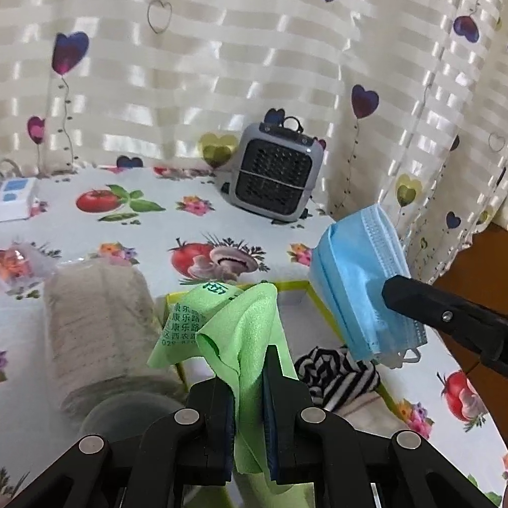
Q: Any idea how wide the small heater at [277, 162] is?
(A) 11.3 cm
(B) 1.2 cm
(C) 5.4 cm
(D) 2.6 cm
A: A
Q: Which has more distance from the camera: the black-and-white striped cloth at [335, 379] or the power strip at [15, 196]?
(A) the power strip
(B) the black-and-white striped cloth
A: A
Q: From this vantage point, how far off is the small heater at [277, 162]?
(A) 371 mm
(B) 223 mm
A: A
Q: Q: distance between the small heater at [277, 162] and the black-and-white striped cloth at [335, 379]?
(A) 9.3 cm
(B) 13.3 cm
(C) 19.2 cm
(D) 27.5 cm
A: D
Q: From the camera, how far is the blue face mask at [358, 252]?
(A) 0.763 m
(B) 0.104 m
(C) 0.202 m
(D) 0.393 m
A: C
